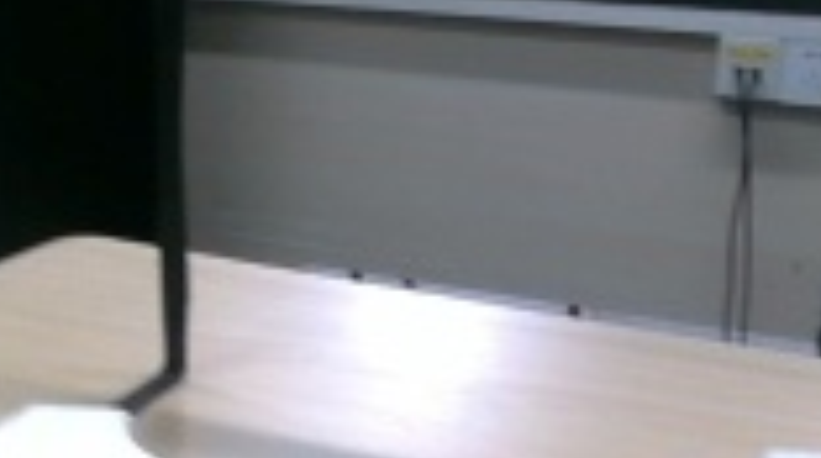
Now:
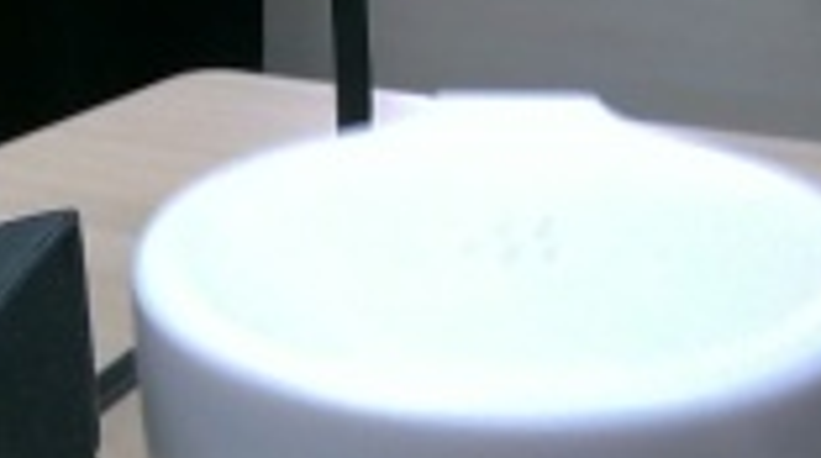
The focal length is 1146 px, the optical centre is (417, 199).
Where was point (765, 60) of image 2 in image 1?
[654, 204]
